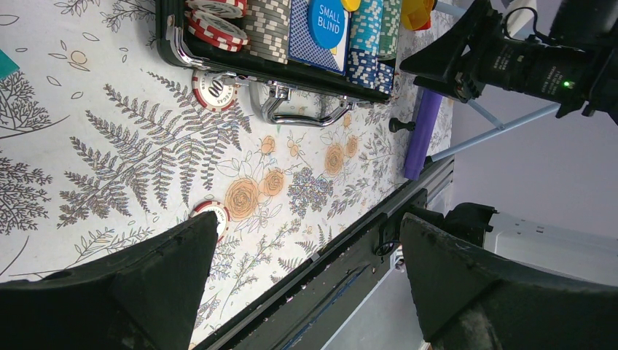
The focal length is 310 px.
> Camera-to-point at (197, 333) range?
The depth is 27.6 cm.
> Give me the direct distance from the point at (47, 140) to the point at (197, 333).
Approximately 19.4 cm.
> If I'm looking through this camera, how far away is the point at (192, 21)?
It's 19.5 cm away.
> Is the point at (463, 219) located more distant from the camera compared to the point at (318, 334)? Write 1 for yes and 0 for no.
1
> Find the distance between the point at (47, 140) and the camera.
Looks like 17.4 cm.
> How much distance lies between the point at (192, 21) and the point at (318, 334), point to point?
They're about 40.2 cm apart.
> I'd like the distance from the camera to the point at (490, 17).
Looks like 37.0 cm.
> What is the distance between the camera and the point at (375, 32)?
Estimated at 33.6 cm.
